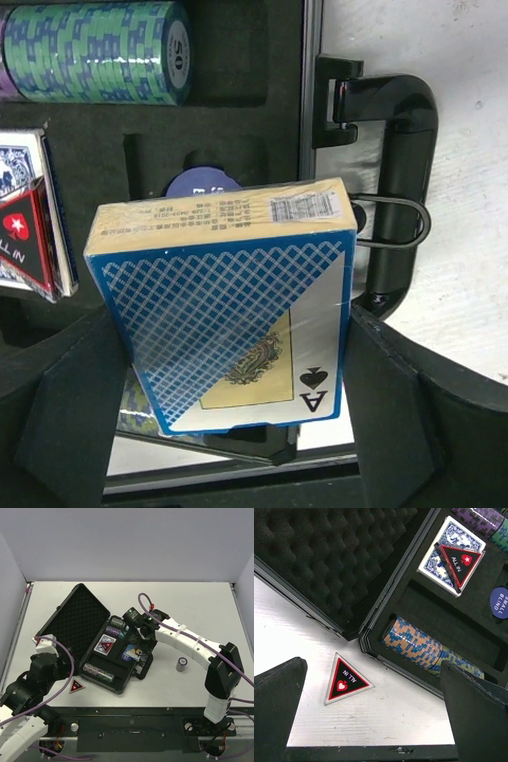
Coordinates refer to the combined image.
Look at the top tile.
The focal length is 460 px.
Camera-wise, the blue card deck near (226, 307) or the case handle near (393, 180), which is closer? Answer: blue card deck
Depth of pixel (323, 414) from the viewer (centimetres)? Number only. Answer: 16.0
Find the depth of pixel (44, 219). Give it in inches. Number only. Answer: 9.0
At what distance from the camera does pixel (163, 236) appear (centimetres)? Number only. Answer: 11.1
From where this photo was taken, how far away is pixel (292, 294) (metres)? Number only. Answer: 0.121
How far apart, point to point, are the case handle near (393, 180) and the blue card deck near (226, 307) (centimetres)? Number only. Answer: 13.6
